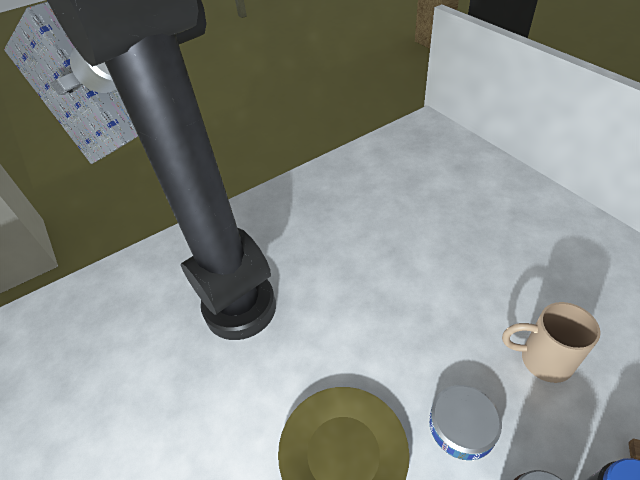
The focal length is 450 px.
Tell me the distance between the can located at (x=465, y=422) and the mug located at (x=548, y=351). Tell me briefly. Around 0.5 feet.
Tell me the distance between the box located at (x=83, y=106) and the spot at (x=330, y=83). Tell me briefly. Around 6.1 feet.
Tell me the distance between the spot at (x=553, y=340) and the spot at (x=491, y=19). Tell me briefly. Around 5.9 feet.
Tell me the distance between the spot at (x=9, y=155) and the spot at (x=324, y=10). Tell me briefly. Around 7.0 feet.
Tell me the distance between the spot at (x=386, y=32) and the spot at (x=315, y=370). Tell me briefly. Around 8.5 feet.
what depth is the mug located at (x=548, y=351) at
Tell me briefly. I'd estimate 1.9 feet.
